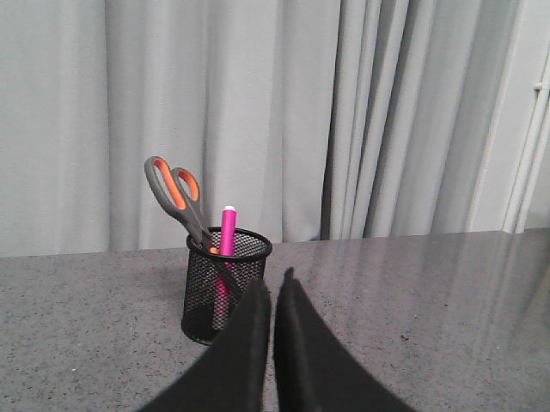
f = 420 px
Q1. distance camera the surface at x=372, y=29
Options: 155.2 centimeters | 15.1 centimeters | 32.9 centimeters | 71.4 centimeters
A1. 71.4 centimeters

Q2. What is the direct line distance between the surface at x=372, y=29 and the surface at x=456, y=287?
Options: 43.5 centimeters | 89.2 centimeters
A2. 43.5 centimeters

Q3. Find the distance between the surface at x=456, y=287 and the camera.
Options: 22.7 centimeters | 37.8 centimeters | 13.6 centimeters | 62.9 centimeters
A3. 62.9 centimeters

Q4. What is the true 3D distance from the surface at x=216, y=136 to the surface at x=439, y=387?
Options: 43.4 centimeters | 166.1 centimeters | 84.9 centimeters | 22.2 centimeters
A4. 43.4 centimeters

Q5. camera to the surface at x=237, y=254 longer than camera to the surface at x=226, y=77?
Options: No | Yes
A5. No

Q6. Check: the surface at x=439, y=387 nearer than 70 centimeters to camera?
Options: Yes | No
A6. Yes

